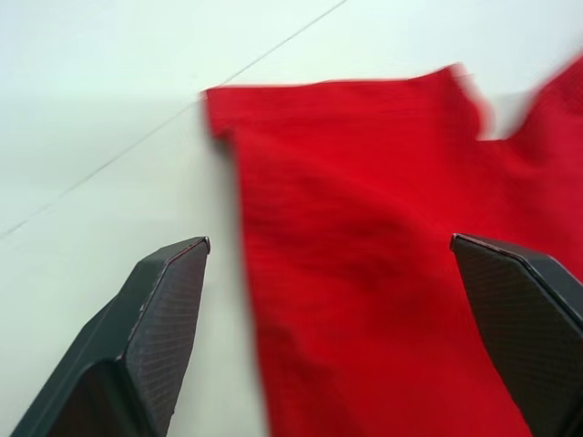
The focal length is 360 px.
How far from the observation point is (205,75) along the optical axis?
0.16 metres

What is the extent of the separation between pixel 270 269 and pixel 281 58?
4.30 inches

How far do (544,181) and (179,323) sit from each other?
0.15 meters

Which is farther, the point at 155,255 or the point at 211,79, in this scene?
the point at 211,79

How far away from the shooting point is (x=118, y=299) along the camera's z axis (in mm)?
64

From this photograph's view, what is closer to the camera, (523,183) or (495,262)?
(495,262)

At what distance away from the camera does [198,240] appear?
9.2 cm

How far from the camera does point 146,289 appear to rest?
6.6 cm

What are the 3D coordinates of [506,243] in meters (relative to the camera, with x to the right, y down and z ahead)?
(0.048, 0.006, 0.080)

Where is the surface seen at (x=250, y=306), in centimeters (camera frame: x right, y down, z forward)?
(-1.3, 2.7, 10.8)

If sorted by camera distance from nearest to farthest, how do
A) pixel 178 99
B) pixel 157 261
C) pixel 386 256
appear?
pixel 157 261, pixel 386 256, pixel 178 99

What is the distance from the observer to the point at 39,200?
5.09 inches

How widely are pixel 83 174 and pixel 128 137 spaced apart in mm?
22

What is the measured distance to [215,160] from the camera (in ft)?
0.45

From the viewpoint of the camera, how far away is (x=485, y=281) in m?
0.08

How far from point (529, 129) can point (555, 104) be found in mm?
24

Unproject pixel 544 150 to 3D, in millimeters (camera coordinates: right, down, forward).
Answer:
(109, -29, 154)

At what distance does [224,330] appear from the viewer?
0.342 ft

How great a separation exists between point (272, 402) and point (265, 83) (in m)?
0.13

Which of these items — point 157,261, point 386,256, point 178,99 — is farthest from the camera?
point 178,99

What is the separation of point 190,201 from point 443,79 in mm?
128

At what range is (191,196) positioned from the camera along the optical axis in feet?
0.42

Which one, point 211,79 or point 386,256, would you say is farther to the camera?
point 211,79
